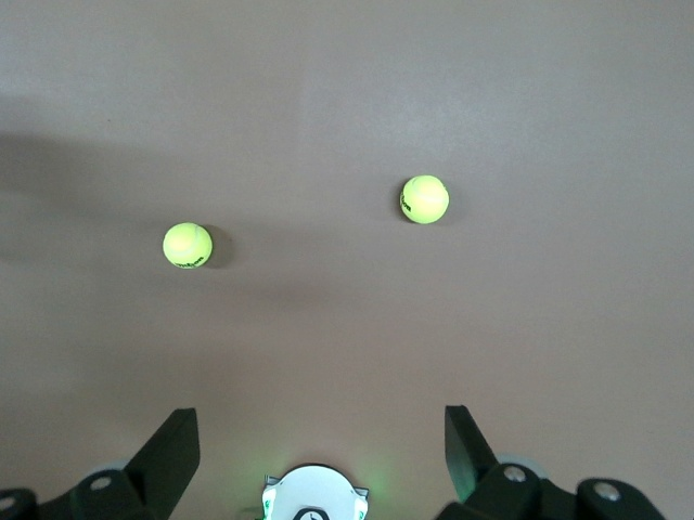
depth check: point (309,385) beyond point (383,115)? True or false?
true
Please tell me the depth of point (491,460) as seen from the camera.
around 0.116 m
Point (243,345): less than 1.2 m from camera? True or false?
true
does point (91,349) exceed 0.31 m in distance from the camera
True or false?
true
What's the camera depth reading for point (87,261)?
around 0.668 m
